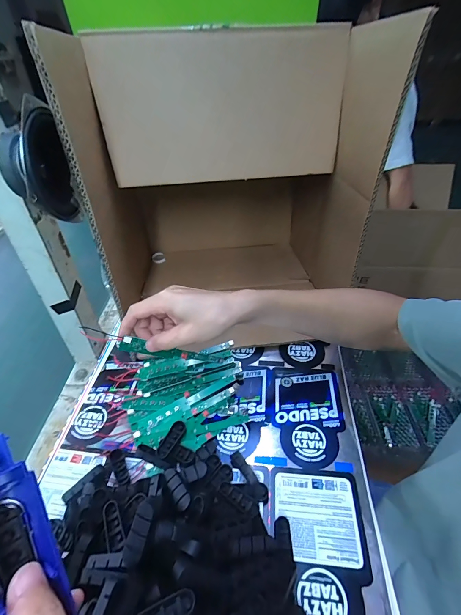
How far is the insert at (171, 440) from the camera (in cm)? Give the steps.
Endpoints: (184, 424), (160, 458)
True size ≈ 5.1 cm
Size in the image = √((184 − 160)² + (458 − 424)²) = 42 px
Focal length ≈ 310 px
Depth = focal length × true size ÷ size in the image = 310 × 5.1 ÷ 42 = 37.6 cm
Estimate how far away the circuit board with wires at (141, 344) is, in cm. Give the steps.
Endpoints: (86, 337), (222, 361)
True size ≈ 17.3 cm
Size in the image = √((222 − 86)² + (361 − 337)²) = 138 px
Depth = focal length × true size ÷ size in the image = 310 × 17.3 ÷ 138 = 38.9 cm
